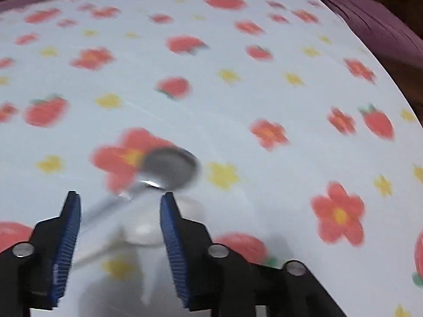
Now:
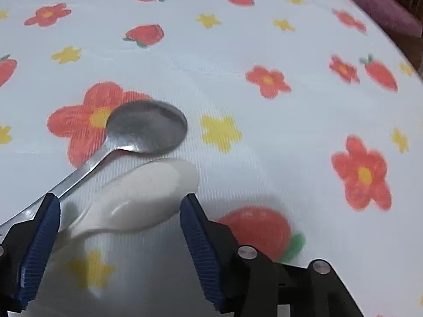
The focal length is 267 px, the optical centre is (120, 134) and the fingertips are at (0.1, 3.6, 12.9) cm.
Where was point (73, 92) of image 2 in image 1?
[112, 133]
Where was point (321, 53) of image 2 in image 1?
[323, 106]
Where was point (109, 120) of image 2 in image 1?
[140, 161]
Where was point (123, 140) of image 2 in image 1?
[150, 177]
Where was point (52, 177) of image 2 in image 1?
[93, 200]
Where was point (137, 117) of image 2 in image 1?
[162, 160]
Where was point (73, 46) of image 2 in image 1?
[114, 93]
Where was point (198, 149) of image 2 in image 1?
[204, 188]
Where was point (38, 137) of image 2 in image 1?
[82, 168]
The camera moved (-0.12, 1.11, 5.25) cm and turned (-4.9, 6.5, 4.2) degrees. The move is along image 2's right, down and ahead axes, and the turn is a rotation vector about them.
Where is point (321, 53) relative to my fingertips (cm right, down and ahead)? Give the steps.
In image 1: (323, 106)
Lens distortion: too large to triangulate
Estimated depth ≈ 18.6 cm
Right of the camera ≈ 18.8 cm
Down from the camera ≈ -7.5 cm
From the fingertips = (right, down, depth) - fingertips = (18.8, -7.5, 18.6) - (0.1, 3.6, 12.9) = (18.7, -11.1, 5.7) cm
Is that point where the fingertips would close? no
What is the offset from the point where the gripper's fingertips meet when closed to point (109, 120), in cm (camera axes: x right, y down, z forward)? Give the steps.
In image 1: (140, 161)
Lens distortion: small
Corrected for the turn = (140, 161) rotated by (4.9, -6.5, -4.2) degrees = (111, 138)
Disparity in y = 138 - 120 = 18 px
Pixels from centre = 138 - 134 = 4 px
Depth = (focal length * move down - pixels from centre * move ahead) / disparity = (267 * 1.11 - 4 * 5.25) / 18 = (296.37 - 21) / 18 = 275.37 / 18 = 15.3 cm
Right of the camera = (x - centre x) * depth / focal length = (109 - 120) * 15.3 / 267 = -0.6 cm
Down from the camera = (y - centre y) * depth / focal length = (120 - 134) * 15.3 / 267 = -0.8 cm
From the fingertips = (right, down, depth) - fingertips = (-0.6, -0.8, 15.3) - (0.1, 3.6, 12.9) = (-0.7, -4.4, 2.4) cm
Is that point where the fingertips would close? no
